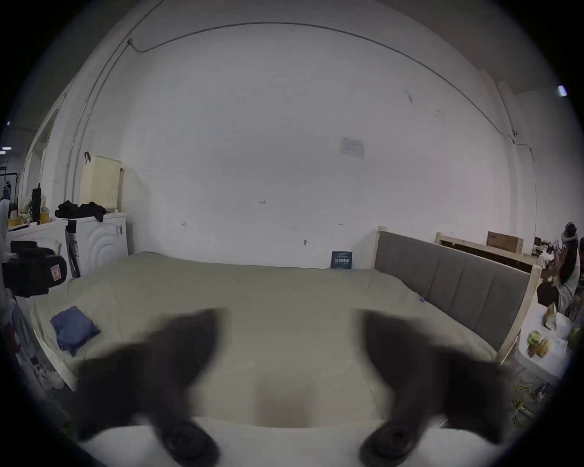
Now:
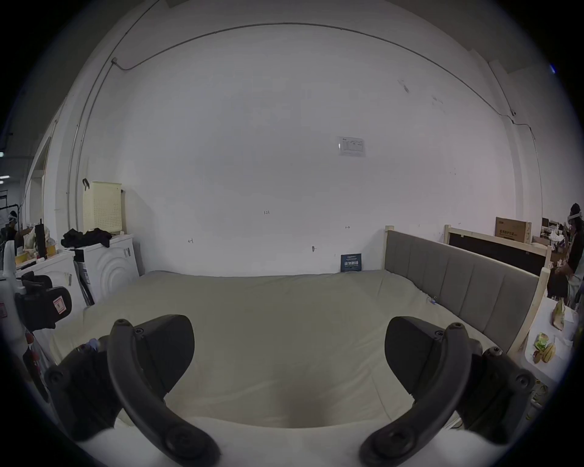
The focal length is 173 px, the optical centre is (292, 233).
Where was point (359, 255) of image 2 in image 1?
[350, 253]
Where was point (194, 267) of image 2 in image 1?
[184, 251]
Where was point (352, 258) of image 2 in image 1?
[342, 255]
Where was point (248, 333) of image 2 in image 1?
[234, 315]
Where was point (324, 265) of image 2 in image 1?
[314, 260]
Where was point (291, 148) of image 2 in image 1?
[292, 143]
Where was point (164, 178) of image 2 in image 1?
[165, 160]
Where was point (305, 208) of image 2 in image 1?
[300, 202]
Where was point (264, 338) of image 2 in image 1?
[250, 321]
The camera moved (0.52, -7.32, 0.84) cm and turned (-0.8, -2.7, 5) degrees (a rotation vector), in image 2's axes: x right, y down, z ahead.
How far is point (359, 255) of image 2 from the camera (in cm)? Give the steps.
Same point in image 1: (350, 253)
Lens distortion: small
Corrected for the turn = (350, 253) rotated by (0.8, 2.7, -5) degrees = (361, 245)
Disparity in y = 245 - 255 = -10 px
Pixels from centre = 245 - 233 = 12 px
Depth = (focal length * move down - pixels from centre * move ahead) / disparity = (173 * (-7.32) - 12 * 0.84) / (-10) = (-1266.36 - 10.08) / (-10) = -1276.44 / (-10) = 127.6 cm
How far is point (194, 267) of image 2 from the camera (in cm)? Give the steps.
Same point in image 1: (184, 251)
Lens distortion: too large to triangulate
Depth ~ 126.4 cm
